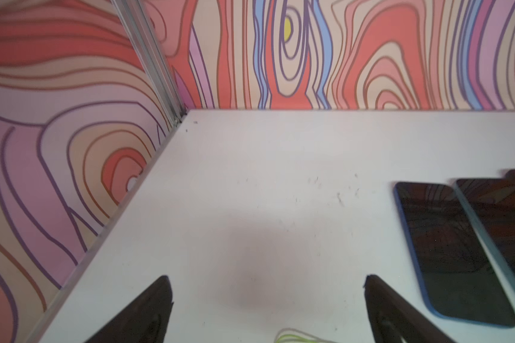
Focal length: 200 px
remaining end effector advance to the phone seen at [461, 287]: 6.4 centimetres
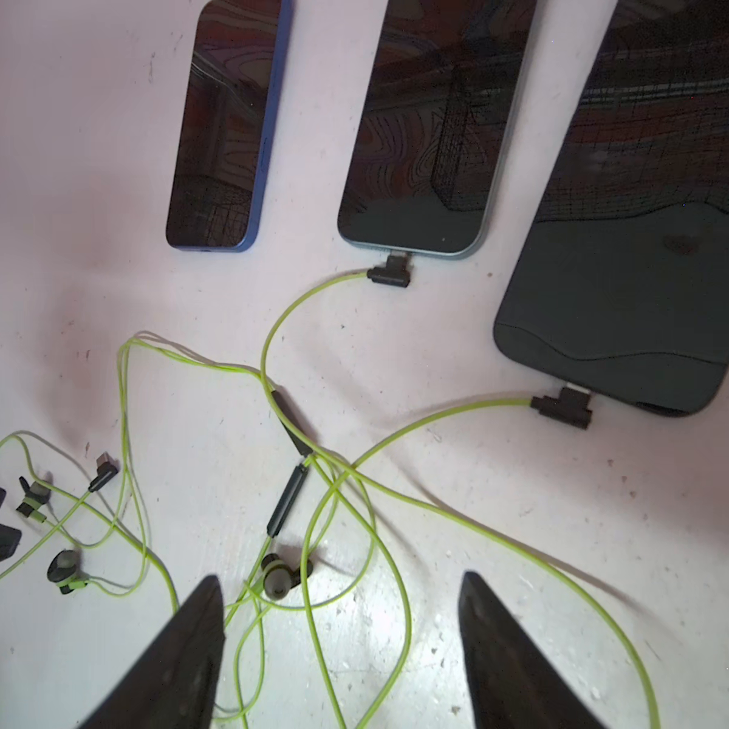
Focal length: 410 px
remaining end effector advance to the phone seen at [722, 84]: 10.0 centimetres
